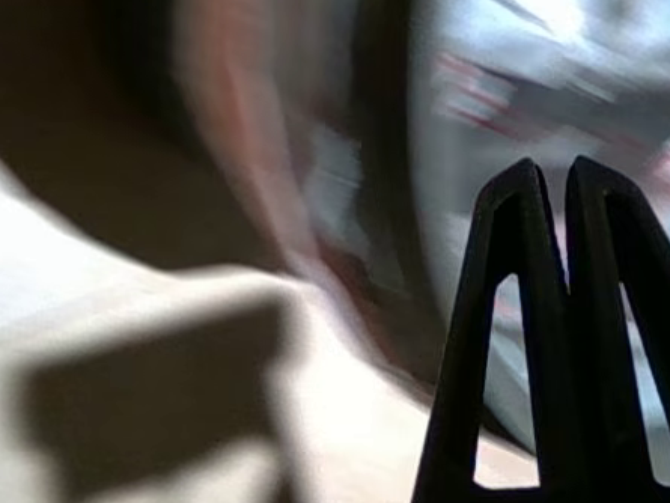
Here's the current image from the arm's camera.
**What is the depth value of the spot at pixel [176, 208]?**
The depth is 19.9 in.

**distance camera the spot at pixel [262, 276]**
Close to 21.1 in.

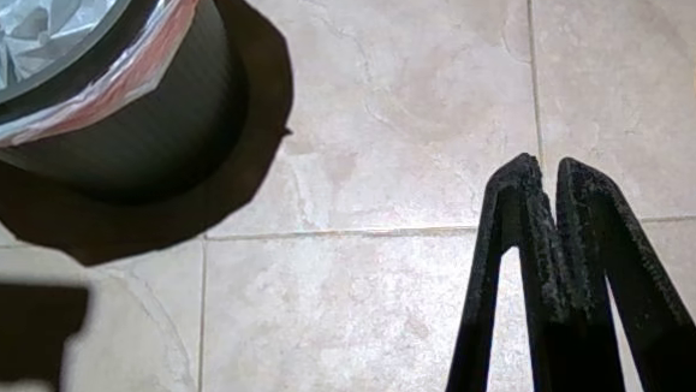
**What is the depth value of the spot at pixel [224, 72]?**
The depth is 26.6 in.

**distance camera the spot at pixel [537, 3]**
Close to 29.0 in.

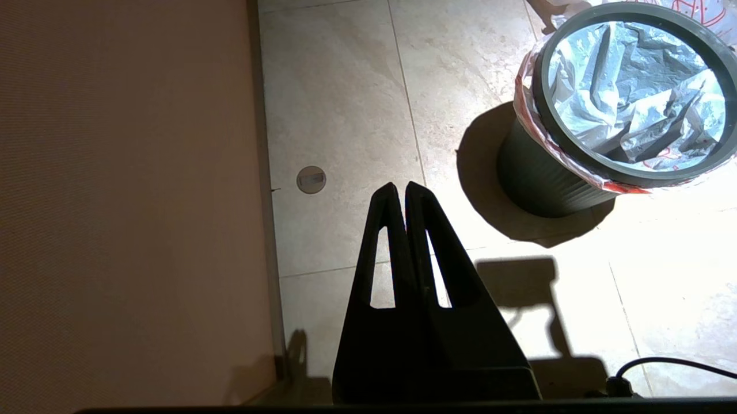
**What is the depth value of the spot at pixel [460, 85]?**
The depth is 32.2 in.

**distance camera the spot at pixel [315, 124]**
Close to 31.1 in.

